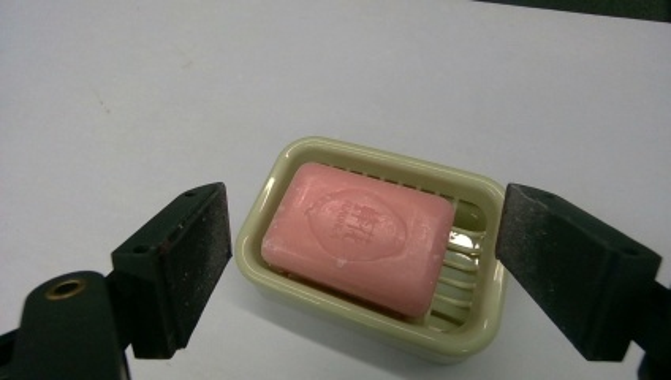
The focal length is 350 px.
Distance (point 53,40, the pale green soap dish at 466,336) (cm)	41.3
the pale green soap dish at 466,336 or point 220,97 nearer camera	pale green soap dish at 466,336
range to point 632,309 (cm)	6.4
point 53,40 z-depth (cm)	31.8
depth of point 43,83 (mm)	292
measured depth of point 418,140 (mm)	219
